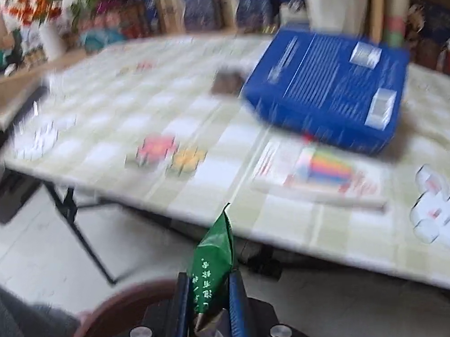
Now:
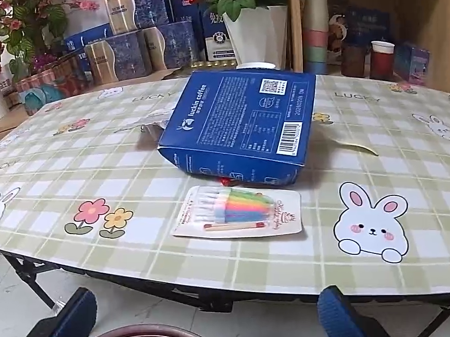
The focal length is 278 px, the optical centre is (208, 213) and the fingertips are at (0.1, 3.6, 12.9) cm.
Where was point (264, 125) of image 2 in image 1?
[355, 92]
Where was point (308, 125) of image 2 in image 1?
[398, 100]
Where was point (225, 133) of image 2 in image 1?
[313, 92]
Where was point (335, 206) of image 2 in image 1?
[413, 189]
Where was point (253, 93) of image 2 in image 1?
[344, 58]
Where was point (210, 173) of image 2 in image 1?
[295, 128]
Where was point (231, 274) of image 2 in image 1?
[312, 234]
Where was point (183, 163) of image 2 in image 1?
[266, 113]
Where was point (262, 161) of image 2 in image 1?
[351, 126]
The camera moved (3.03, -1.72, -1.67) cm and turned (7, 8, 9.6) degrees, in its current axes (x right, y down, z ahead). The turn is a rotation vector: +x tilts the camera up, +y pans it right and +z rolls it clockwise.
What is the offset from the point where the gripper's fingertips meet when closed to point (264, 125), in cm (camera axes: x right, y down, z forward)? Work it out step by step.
Match in image 1: (355, 92)
Lens distortion: too large to triangulate
Depth by eye: about 25.4 cm
Right of the camera: about 5.4 cm
Down from the camera: about -8.4 cm
From the fingertips = (right, down, depth) - fingertips = (5.4, -8.4, 25.4) - (0.1, 3.6, 12.9) = (5.3, -12.0, 12.5) cm
Between the fingers? no
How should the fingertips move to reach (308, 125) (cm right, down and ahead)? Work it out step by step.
Match in image 1: (398, 100)
Lens distortion: too large to triangulate
Depth by eye: about 23.5 cm
Right of the camera: about 9.1 cm
Down from the camera: about -8.1 cm
From the fingertips = (right, down, depth) - fingertips = (9.1, -8.1, 23.5) - (0.1, 3.6, 12.9) = (9.0, -11.7, 10.6) cm
Between the fingers? no
